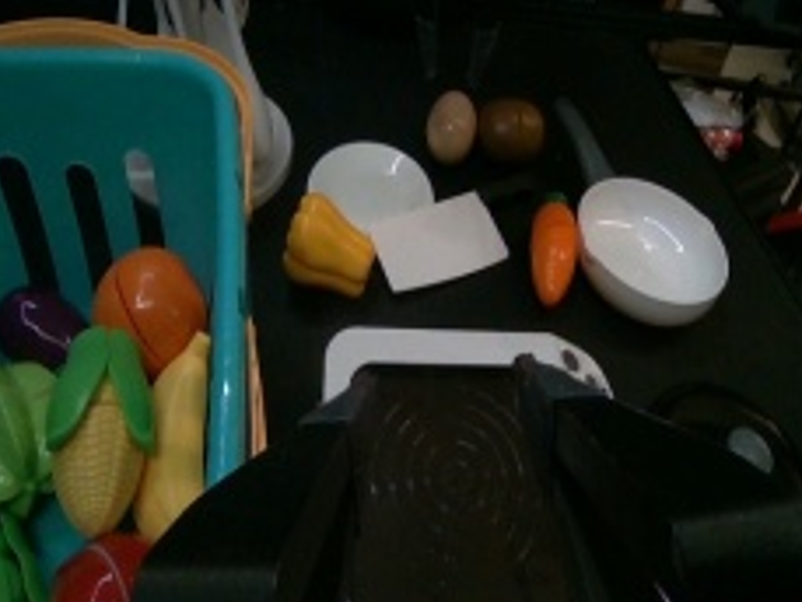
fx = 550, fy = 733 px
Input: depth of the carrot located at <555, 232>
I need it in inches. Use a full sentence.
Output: Along the camera's viewing axis, the carrot located at <555, 232> is 16.7 inches out.
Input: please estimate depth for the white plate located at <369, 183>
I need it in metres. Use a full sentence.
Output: The white plate located at <369, 183> sits 0.462 metres from the camera.
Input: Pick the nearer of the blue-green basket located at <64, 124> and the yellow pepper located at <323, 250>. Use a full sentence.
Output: Measured from the camera, the closer of the blue-green basket located at <64, 124> and the yellow pepper located at <323, 250> is the blue-green basket.
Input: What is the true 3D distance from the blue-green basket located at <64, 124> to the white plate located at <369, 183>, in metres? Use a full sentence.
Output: A straight line from the blue-green basket located at <64, 124> to the white plate located at <369, 183> would be 0.225 metres long.
